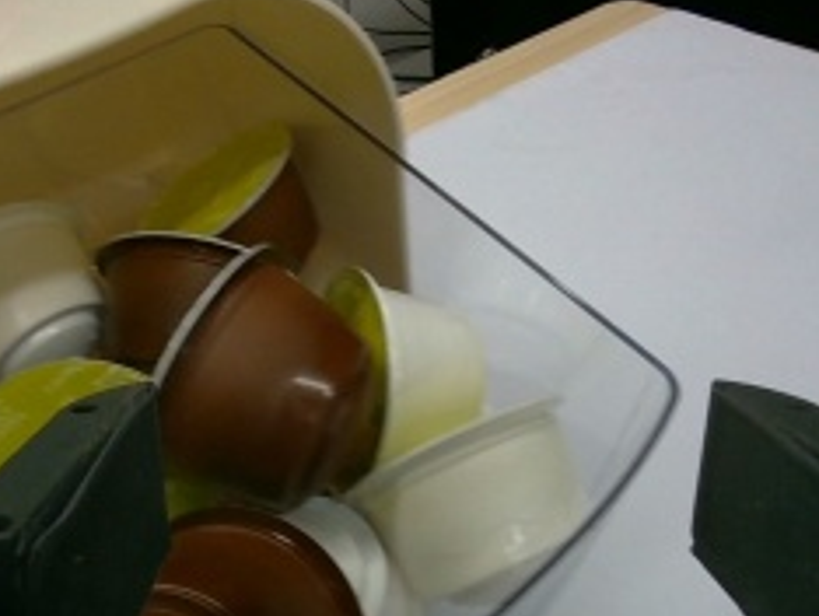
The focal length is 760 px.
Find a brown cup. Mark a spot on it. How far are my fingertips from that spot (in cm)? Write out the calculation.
Where the fingertips would meet: pixel (436, 421), depth ≈ 11.4 cm
Brown cup: pixel (271, 432), depth ≈ 13.3 cm
Ahead = object depth - fingertip depth = 13.3 - 11.4 = 1.9 cm
Right of the fingertips ≈ -2.7 cm
Down from the fingertips ≈ 0.3 cm
Total distance = √(ahead² + right² + down²) = √(1.9² + (-2.7)² + 0.3²) = 3.3 cm
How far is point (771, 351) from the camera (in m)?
0.337
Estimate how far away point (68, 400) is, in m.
0.159
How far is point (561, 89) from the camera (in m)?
0.522
